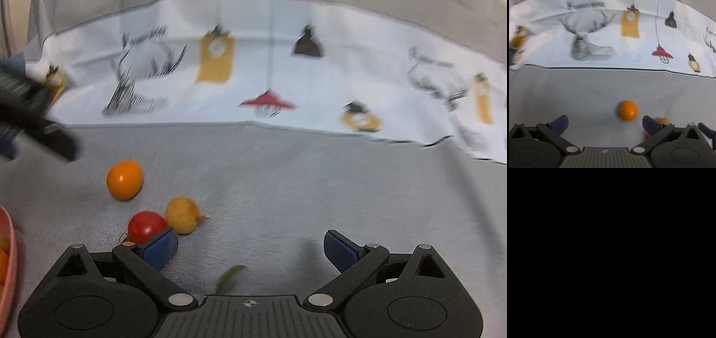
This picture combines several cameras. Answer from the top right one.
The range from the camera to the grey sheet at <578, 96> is 9.1 inches.
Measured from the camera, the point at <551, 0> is 9.6 inches away.
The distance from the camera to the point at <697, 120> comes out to 8.9 inches.
